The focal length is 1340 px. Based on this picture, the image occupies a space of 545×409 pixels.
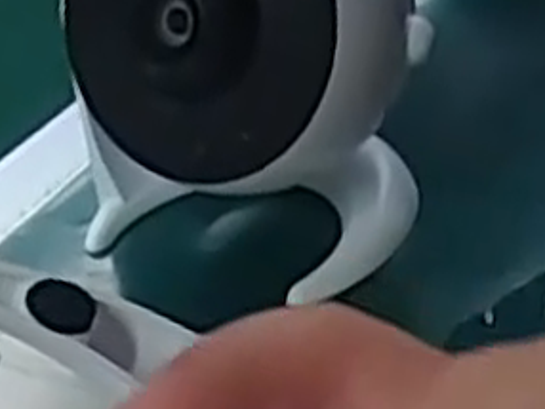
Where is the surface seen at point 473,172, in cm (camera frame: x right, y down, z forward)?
(7.4, -1.2, 49.5)

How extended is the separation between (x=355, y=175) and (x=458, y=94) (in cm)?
9.7

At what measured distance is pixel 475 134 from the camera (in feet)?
1.704

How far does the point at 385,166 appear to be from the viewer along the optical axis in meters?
0.485

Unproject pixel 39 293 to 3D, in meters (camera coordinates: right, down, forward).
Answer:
(-0.035, 0.013, 0.205)

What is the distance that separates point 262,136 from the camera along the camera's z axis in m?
0.422

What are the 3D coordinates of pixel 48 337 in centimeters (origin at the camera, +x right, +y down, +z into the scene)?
(-3.3, 2.0, 20.2)

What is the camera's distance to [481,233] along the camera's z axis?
45.7cm

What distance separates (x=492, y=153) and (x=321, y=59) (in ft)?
0.400

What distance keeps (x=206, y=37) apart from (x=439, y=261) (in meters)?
0.106

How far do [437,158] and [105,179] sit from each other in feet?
0.403

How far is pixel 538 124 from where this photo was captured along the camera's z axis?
52.0 cm

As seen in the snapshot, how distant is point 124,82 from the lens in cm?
44.1

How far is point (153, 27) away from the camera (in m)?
0.430

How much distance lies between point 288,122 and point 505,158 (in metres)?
0.116

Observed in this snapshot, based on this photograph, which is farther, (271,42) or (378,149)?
(378,149)

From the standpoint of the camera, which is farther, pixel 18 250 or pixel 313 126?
pixel 18 250

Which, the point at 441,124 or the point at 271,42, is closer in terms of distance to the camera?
the point at 271,42

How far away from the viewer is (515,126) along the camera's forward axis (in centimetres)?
52.2

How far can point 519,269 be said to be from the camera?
0.439 m

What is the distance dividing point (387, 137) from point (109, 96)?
11.5 cm
